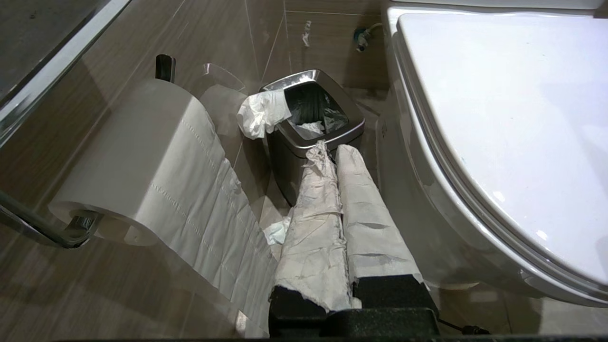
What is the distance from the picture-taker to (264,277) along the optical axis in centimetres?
45.6

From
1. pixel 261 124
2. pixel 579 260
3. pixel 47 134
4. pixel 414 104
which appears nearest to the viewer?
pixel 47 134

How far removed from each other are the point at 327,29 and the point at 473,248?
0.819m

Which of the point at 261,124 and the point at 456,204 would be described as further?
the point at 261,124

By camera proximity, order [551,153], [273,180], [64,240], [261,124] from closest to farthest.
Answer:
[64,240]
[551,153]
[261,124]
[273,180]

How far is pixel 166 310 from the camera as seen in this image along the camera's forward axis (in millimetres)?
396

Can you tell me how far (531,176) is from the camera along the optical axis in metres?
0.367

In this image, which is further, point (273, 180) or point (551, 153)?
point (273, 180)

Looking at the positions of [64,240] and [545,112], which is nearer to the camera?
[64,240]

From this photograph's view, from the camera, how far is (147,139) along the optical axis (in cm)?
19.6

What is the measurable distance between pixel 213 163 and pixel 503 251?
1.095ft

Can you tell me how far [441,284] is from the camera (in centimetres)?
73.1

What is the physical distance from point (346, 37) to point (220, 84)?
635 millimetres

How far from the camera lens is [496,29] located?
53.9 cm

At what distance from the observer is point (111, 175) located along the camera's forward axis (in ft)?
0.572

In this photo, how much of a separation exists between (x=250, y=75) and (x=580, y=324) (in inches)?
35.23

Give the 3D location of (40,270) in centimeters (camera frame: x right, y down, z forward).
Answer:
(-18.9, 6.7, 21.6)

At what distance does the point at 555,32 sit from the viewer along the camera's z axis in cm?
52.4

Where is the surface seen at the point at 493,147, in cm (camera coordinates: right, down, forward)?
(23.9, -3.5, 39.1)

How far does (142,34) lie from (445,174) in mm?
387

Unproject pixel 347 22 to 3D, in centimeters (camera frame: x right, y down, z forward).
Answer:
(12.8, -47.5, 95.3)

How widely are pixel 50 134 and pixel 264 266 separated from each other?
1.003 feet

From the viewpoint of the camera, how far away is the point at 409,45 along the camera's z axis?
0.518 meters
